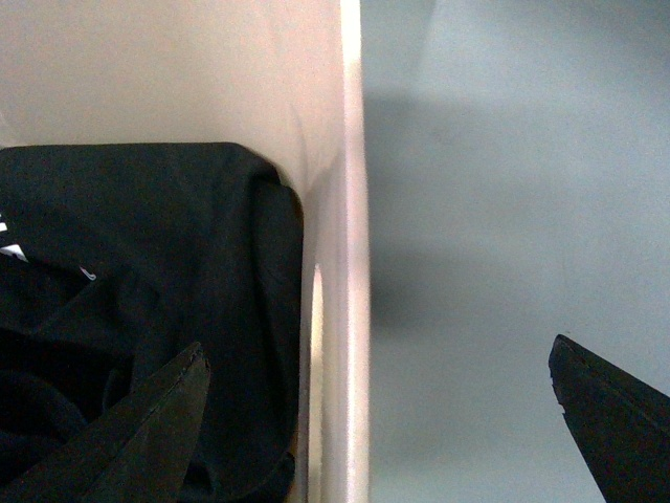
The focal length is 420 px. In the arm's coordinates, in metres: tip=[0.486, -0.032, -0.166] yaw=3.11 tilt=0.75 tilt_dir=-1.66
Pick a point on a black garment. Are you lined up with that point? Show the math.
Black garment: pixel (157, 248)
Going straight down, the gripper lands at: (329, 350)
Offset right in the image ≈ -0.086 m
Offset up in the image ≈ 0.045 m
Image right, in the arm's axes = (cos(yaw), sin(yaw)) = (cos(3.11), sin(3.11)) = (-1.000, 0.032)
Image up, in the arm's axes = (-sin(yaw), cos(yaw)) = (-0.032, -1.000)
Move = offset right × image right + offset up × image up = -0.086 × (-1.000, 0.032) + 0.045 × (-0.032, -1.000) = (0.085, -0.048) m
Goal = tip + move = (0.486, -0.032) + (0.085, -0.048) = (0.571, -0.080) m
Distance to move = √(0.085² + (-0.048)²) = 0.098 m
Lined up (within 0.02 m)? 0.098 ≥ 0.02, so no
